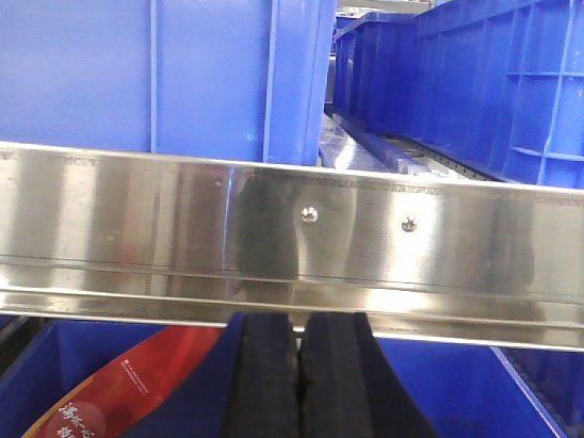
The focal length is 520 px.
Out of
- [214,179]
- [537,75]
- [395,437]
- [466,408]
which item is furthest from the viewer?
[466,408]

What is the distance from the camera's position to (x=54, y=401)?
84.3 cm

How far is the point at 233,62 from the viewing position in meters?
0.300

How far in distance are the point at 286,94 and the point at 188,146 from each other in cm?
6.7

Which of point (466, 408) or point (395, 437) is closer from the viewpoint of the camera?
point (395, 437)

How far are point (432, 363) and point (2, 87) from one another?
2.422ft

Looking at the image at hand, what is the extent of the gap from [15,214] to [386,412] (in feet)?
0.843

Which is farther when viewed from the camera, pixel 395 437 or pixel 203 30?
pixel 203 30

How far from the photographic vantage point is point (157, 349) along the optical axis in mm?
805

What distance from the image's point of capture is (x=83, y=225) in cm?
28.4

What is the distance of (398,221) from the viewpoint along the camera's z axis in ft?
0.951

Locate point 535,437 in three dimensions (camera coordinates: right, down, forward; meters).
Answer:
(0.348, 0.312, 0.768)

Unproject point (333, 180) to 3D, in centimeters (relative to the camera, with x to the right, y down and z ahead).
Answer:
(2.2, -2.1, 28.0)

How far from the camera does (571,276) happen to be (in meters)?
0.304

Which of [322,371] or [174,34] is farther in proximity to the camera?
[174,34]

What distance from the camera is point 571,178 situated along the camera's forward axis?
0.353 meters

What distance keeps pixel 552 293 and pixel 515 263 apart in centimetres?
3.0

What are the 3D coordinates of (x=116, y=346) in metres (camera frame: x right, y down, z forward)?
(-0.283, 0.206, 0.857)

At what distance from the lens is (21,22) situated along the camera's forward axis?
283 millimetres

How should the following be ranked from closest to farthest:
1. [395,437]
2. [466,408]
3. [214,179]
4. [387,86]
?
[395,437]
[214,179]
[387,86]
[466,408]

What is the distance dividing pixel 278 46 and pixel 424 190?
0.383 ft

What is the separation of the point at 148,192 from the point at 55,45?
0.326ft

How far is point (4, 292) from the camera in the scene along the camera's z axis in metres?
0.290
